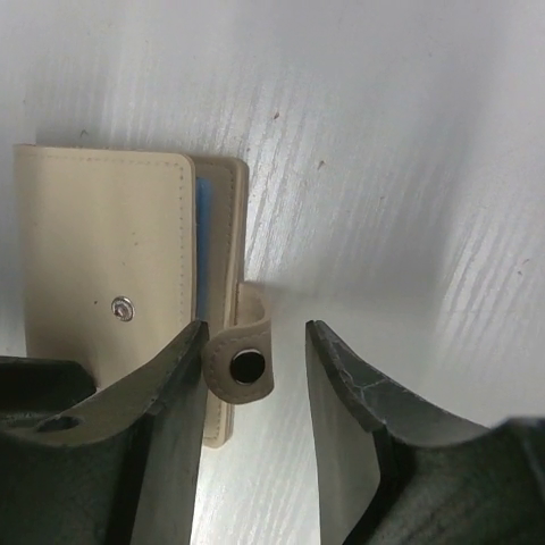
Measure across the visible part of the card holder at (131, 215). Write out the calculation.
Real size ≈ 8.6 cm
Edges: (25, 302), (256, 286)
Size in pixels = √((256 - 25)² + (302 - 286)²) = 232 px
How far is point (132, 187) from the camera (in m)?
0.159
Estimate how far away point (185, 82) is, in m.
0.160
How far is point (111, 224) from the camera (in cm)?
16.4
